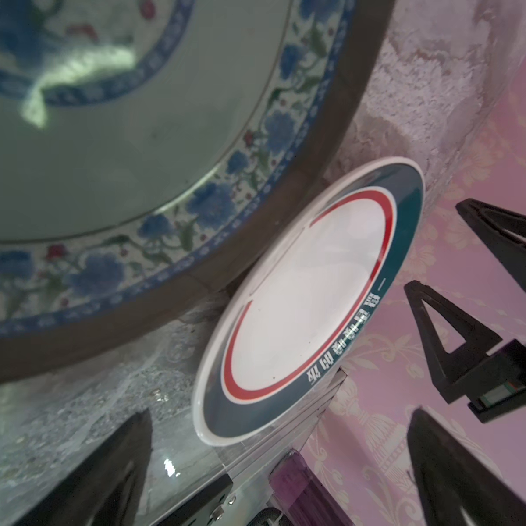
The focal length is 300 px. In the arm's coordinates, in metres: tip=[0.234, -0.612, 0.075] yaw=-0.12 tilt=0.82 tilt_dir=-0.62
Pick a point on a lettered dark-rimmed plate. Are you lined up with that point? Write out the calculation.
Lettered dark-rimmed plate: at (304, 302)
Going straight down, the gripper lands at: (192, 317)
Error right in the image ≈ 0.063 m
Error up in the image ≈ -0.046 m (measured in the arm's xy plane; from this camera angle, the point appears above the landing spot)
Image right, in the arm's axes = (cos(yaw), sin(yaw)) = (cos(-0.12), sin(-0.12)) = (0.993, -0.120)
Image up, in the arm's axes = (-sin(yaw), cos(yaw)) = (0.120, 0.993)
Move = error right * image right + error up * image up = 0.063 * (0.993, -0.120) + (-0.046) * (0.120, 0.993) = (0.057, -0.053) m
Target = tip + move = (0.234, -0.612) + (0.057, -0.053) = (0.291, -0.665) m
Length of the move = sqrt(0.057^2 + (-0.053)^2) = 0.078 m
Lined up (within 0.02 m)? 0.078 >= 0.02, so no
